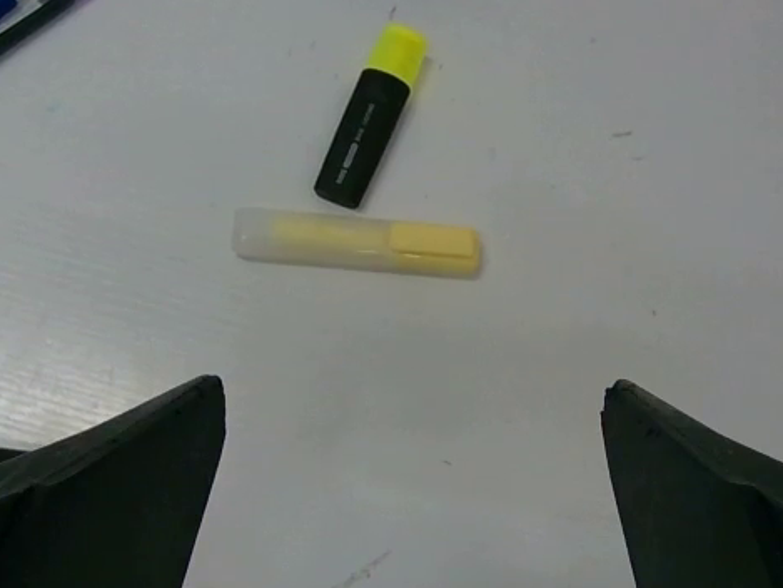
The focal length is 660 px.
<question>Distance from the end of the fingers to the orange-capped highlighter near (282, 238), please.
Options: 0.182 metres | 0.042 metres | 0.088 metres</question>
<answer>0.182 metres</answer>
